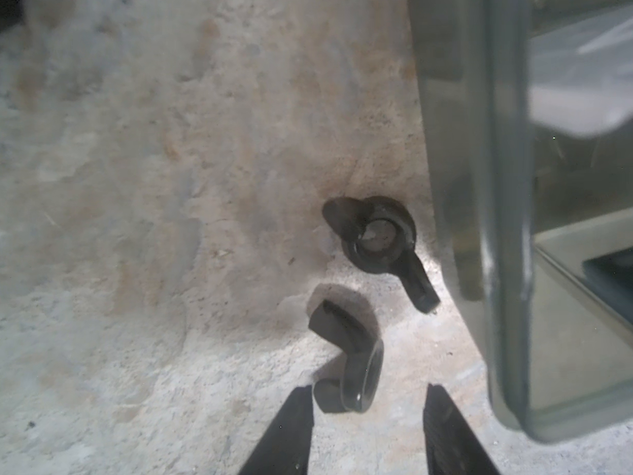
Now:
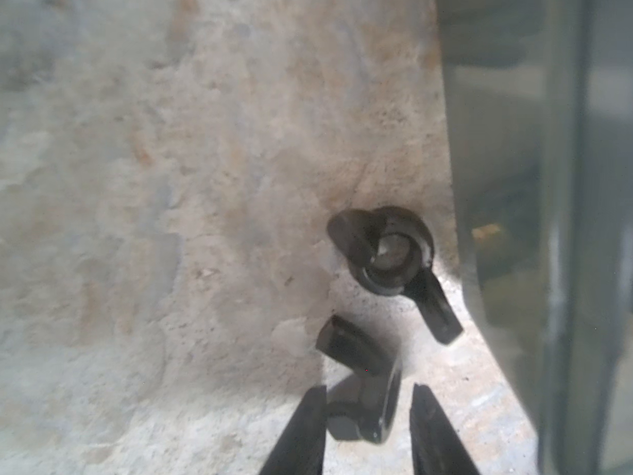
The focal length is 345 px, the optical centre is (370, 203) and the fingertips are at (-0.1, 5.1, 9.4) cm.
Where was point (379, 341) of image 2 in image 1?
[367, 319]
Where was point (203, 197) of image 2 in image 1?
[220, 188]
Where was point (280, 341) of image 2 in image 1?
[284, 314]
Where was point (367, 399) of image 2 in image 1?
[351, 373]
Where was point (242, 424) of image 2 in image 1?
[251, 390]
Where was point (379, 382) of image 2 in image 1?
[362, 358]
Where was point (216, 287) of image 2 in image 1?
[229, 265]
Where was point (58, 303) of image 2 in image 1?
[98, 277]
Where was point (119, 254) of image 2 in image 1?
[150, 235]
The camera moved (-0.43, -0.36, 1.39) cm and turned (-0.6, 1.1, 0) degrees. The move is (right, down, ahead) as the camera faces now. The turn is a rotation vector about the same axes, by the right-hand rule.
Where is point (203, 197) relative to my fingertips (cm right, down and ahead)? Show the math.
In image 1: (220, 188)
Lens distortion: small
Corrected for the turn = (220, 188) rotated by (0.6, -1.1, 0) degrees = (212, 184)
Disparity in y = 184 - 197 = -13 px
Pixels from centre = 184 - 203 = -19 px
Depth = (focal length * move down - pixels from centre * move ahead) / disparity = (345 * (-0.36) - (-19) * 1.39) / (-13) = (-124.2 - (-26.41)) / (-13) = -97.79 / (-13) = 7.5 cm
Right of the camera = (x - centre x) * depth / focal length = (203 - 370) * 7.5 / 345 = -3.6 cm
Down from the camera = (y - centre y) * depth / focal length = (197 - 203) * 7.5 / 345 = -0.1 cm
From the fingertips = (right, down, depth) - fingertips = (-3.6, -0.1, 7.5) - (-0.1, 5.1, 9.4) = (-3.5, -5.2, -1.9) cm
Between the fingers? no
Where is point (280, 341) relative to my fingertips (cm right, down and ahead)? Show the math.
In image 1: (284, 314)
Lens distortion: small
Corrected for the turn = (284, 314) rotated by (0.6, -1.1, 0) degrees = (277, 311)
Disparity in y = 311 - 341 = -30 px
Pixels from centre = 311 - 203 = 108 px
Depth = (focal length * move down - pixels from centre * move ahead) / disparity = (345 * (-0.36) - 108 * 1.39) / (-30) = (-124.2 - 150.12) / (-30) = -274.32 / (-30) = 9.1 cm
Right of the camera: about -2.3 cm
Down from the camera: about 3.4 cm
From the fingertips = (right, down, depth) - fingertips = (-2.3, 3.4, 9.1) - (-0.1, 5.1, 9.4) = (-2.2, -1.7, -0.3) cm
Between the fingers? maybe
